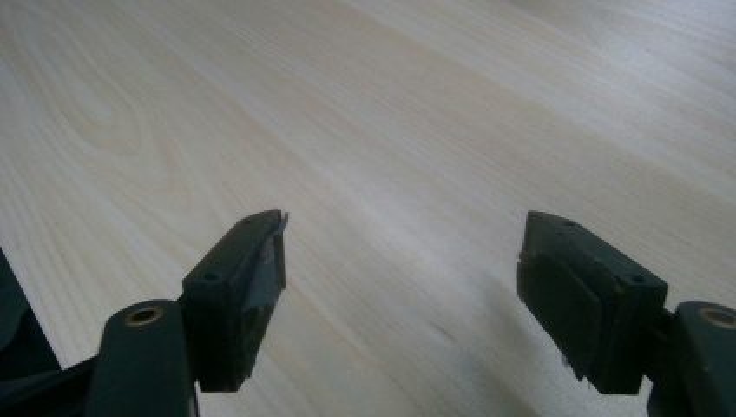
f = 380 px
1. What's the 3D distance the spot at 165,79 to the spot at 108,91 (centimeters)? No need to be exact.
about 3 centimeters
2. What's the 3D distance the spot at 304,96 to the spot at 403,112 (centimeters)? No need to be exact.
about 5 centimeters
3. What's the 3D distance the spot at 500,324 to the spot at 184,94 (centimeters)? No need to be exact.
about 17 centimeters
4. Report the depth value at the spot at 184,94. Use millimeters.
about 183 millimeters
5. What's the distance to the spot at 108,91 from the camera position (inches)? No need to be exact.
about 8 inches
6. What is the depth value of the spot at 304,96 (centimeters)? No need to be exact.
about 17 centimeters
